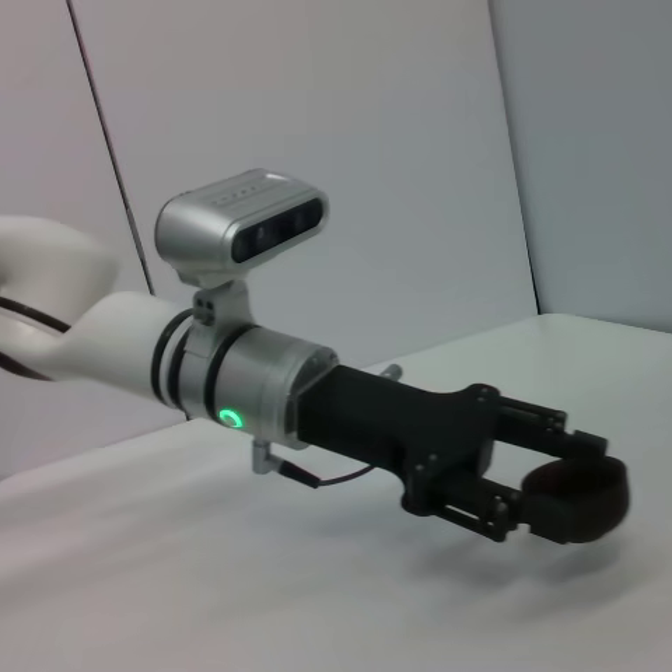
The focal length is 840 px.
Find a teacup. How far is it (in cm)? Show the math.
Position in the image: (580, 506)
Edge pixels: (521, 504), (629, 497)
Apparent size = √((629 − 521)² + (504 − 497)²) = 108 px
True size ≈ 5.3 cm
Distance = focal length × true size ÷ apparent size = 840 × 5.3 ÷ 108 = 41.2 cm
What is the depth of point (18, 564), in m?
0.556
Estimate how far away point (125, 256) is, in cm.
77.2
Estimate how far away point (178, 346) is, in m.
0.434
